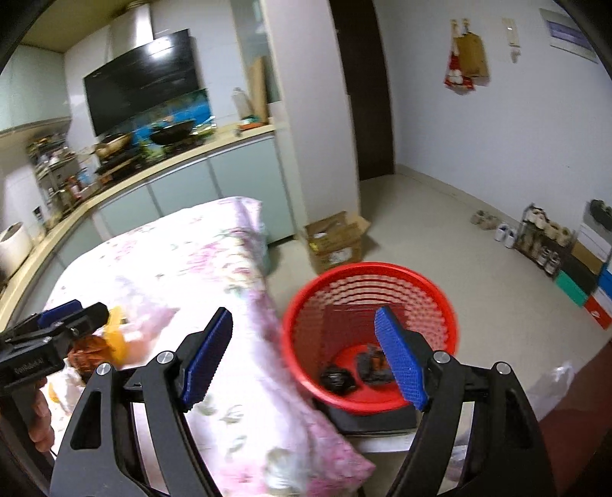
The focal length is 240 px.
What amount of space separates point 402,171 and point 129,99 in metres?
2.553

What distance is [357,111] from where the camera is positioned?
6.035 feet

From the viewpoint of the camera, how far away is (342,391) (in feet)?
1.036

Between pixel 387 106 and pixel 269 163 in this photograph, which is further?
pixel 387 106

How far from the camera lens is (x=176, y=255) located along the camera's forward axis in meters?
0.397

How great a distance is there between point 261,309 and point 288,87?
0.941 meters

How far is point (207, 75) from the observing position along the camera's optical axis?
1.225 meters

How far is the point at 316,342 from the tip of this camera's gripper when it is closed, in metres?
0.229

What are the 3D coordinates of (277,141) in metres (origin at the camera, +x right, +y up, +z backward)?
(-0.140, 0.591, -1.167)

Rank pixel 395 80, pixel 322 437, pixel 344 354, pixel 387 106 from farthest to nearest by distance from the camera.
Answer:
pixel 387 106 > pixel 395 80 > pixel 344 354 > pixel 322 437

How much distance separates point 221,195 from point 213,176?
0.120 metres

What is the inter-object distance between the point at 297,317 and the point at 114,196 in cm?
129.8

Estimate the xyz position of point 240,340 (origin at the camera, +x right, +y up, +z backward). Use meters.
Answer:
(-0.069, -0.097, -0.238)

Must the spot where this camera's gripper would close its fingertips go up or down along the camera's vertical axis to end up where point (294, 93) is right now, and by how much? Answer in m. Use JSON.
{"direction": "up", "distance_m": 0.717}

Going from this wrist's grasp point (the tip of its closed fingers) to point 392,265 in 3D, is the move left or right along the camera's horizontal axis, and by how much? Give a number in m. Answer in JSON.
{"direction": "right", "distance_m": 0.122}

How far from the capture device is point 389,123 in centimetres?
199.8

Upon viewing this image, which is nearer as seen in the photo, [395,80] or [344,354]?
[344,354]

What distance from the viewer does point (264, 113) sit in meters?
1.102

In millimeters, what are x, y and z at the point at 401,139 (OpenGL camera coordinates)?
(997, 1142, -2055)

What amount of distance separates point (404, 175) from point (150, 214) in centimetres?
229.1

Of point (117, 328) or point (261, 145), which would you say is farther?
point (261, 145)

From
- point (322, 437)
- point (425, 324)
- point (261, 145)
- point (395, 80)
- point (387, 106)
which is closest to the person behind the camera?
point (322, 437)

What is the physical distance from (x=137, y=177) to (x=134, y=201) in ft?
0.441

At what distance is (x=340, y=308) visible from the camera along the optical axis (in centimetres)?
34.8

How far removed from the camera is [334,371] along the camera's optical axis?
0.327 meters

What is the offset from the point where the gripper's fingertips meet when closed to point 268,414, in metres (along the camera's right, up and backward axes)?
(-0.033, -0.110, -0.044)

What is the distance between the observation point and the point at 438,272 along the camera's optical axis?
112.6cm
